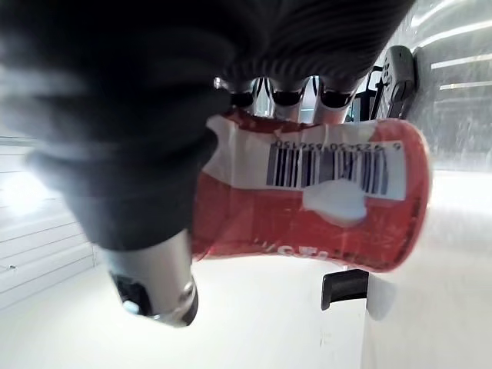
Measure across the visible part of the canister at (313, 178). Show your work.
True size ≈ 5.2 cm
Endpoints: (308, 257), (317, 124)
Size in the image = sqrt((317 - 308)^2 + (257 - 124)^2) = 133 px
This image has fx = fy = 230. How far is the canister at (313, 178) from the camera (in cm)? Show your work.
Distance from the camera = focal length * true size / size in the image = 230 * 5.2 / 133 = 9.0 cm
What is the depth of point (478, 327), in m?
0.183
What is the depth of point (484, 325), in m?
0.176
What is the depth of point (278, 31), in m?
0.062
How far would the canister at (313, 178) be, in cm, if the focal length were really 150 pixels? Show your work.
Distance from the camera = focal length * true size / size in the image = 150 * 5.2 / 133 = 5.9 cm
